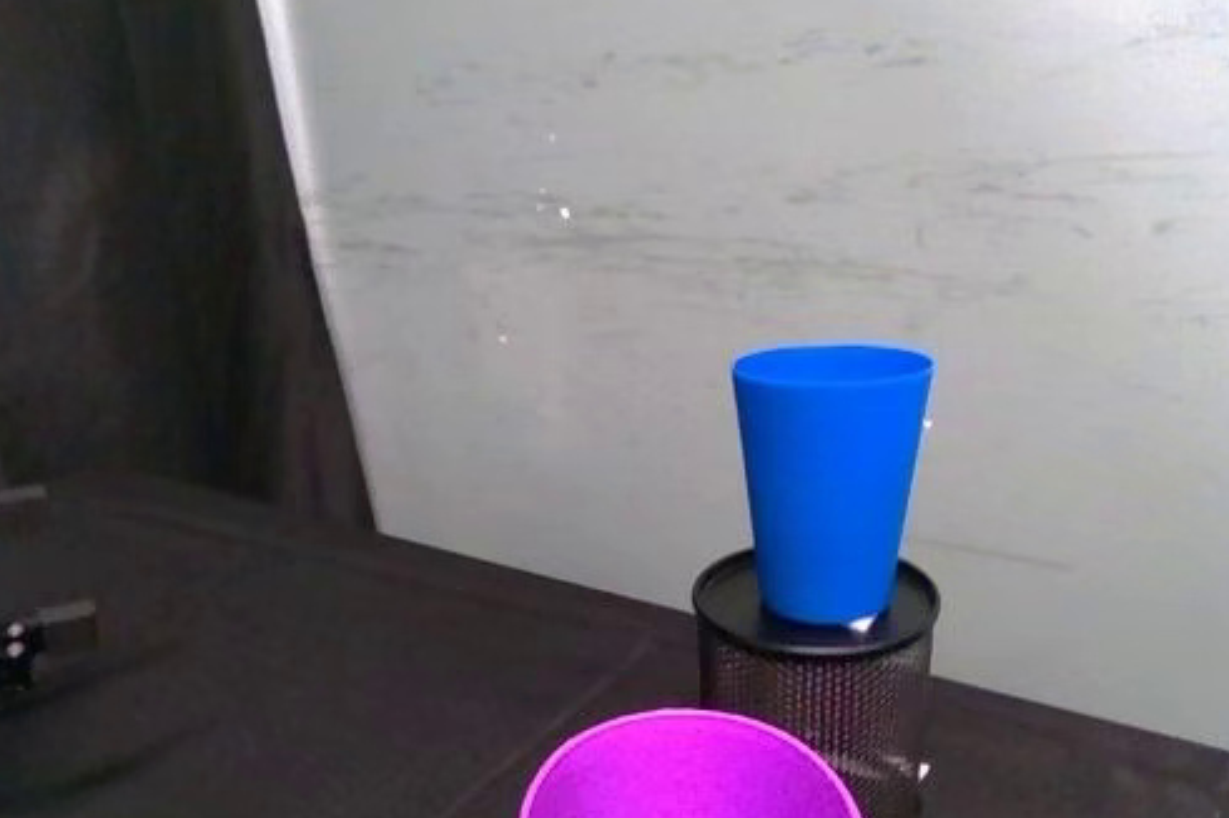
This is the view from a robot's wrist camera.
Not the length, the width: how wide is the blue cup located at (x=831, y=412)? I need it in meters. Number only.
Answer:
0.049
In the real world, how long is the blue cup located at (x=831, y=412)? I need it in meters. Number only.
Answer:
0.096
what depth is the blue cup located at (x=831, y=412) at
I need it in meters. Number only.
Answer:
0.288
